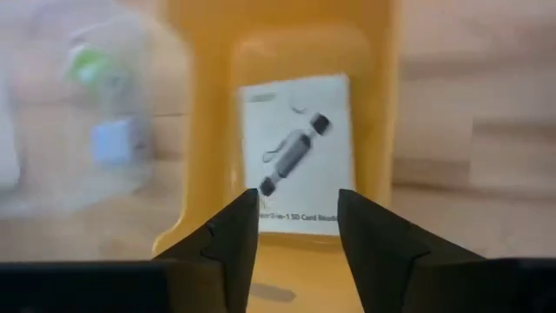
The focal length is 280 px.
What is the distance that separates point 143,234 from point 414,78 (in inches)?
11.25

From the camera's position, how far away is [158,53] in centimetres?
27.1

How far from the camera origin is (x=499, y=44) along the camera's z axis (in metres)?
0.179

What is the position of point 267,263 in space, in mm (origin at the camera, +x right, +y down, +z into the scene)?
(-9, 92, 245)

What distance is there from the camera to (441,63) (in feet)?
0.624

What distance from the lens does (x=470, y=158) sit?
0.616 feet

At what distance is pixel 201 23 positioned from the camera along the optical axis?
0.684ft

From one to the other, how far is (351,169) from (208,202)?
0.119 m

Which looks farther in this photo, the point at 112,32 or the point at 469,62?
the point at 112,32

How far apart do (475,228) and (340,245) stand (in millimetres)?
93

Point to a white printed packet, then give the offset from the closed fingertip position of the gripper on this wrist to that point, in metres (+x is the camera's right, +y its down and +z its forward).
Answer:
(295, 153), offset (0.004, -0.021, 0.118)

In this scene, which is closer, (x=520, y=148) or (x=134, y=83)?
(x=520, y=148)

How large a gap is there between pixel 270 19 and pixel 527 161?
0.671 feet

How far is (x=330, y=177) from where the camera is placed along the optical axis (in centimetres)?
21.9

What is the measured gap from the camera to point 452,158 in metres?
0.192

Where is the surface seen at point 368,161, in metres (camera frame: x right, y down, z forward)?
(0.067, 0.003, 0.208)

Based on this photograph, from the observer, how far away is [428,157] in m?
0.196
